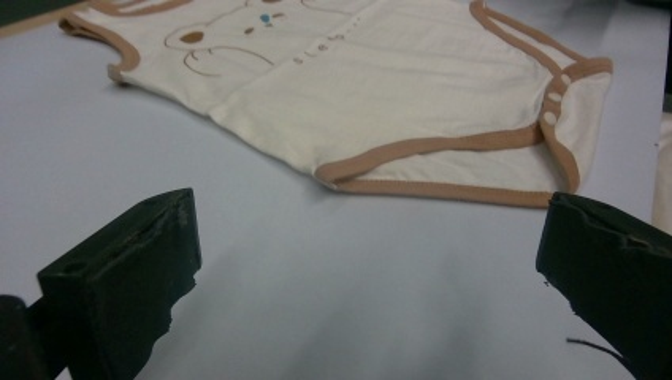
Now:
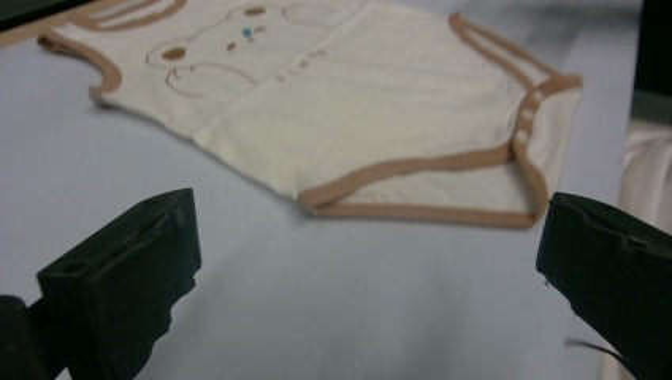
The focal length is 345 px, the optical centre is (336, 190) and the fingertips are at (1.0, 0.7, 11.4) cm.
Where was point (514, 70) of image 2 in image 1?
[539, 55]
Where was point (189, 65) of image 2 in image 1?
[207, 48]
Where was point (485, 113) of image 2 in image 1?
[510, 95]
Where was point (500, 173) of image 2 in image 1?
[527, 154]
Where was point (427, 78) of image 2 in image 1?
[448, 62]
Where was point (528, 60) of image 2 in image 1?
[553, 46]
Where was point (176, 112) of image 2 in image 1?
[193, 91]
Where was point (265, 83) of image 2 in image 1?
[283, 64]
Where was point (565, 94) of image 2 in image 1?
[594, 78]
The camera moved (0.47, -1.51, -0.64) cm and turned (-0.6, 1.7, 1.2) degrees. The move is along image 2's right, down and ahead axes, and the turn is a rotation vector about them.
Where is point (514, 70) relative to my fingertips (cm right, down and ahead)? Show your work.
Match in image 1: (539, 55)
Lens distortion: small
With the camera's turn undone = (539, 55) rotated by (0.6, -1.7, -1.2) degrees = (523, 49)
Shift in y = 49 - 70 = -21 px
Pixels from centre = 49 - 190 = -141 px
Depth = (focal length * move down - pixels from centre * move ahead) / shift = (345 * (-1.51) - (-141) * (-0.64)) / (-21) = (-520.95 - 90.24) / (-21) = -611.19 / (-21) = 29.1 cm
Right of the camera = (x - centre x) * depth / focal length = (514 - 336) * 29.1 / 345 = 15.0 cm
Down from the camera = (y - centre y) * depth / focal length = (70 - 190) * 29.1 / 345 = -10.1 cm
Offset = (right, down, depth) - fingertips = (15.0, -10.1, 29.1) - (1.0, 0.7, 11.4) = (14.0, -10.8, 17.7) cm
Between the fingers? no
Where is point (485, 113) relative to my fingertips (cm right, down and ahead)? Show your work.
Match in image 1: (510, 95)
Lens distortion: small
With the camera's turn undone = (510, 95) rotated by (0.6, -1.7, -1.2) degrees = (496, 89)
Shift in y = 89 - 113 = -24 px
Pixels from centre = 89 - 190 = -101 px
Depth = (focal length * move down - pixels from centre * move ahead) / shift = (345 * (-1.51) - (-101) * (-0.64)) / (-24) = (-520.95 - 64.64) / (-24) = -585.59 / (-24) = 24.4 cm
Right of the camera = (x - centre x) * depth / focal length = (485 - 336) * 24.4 / 345 = 10.5 cm
Down from the camera = (y - centre y) * depth / focal length = (113 - 190) * 24.4 / 345 = -5.4 cm
Offset = (right, down, depth) - fingertips = (10.5, -5.4, 24.4) - (1.0, 0.7, 11.4) = (9.5, -6.1, 13.0) cm
Between the fingers? no
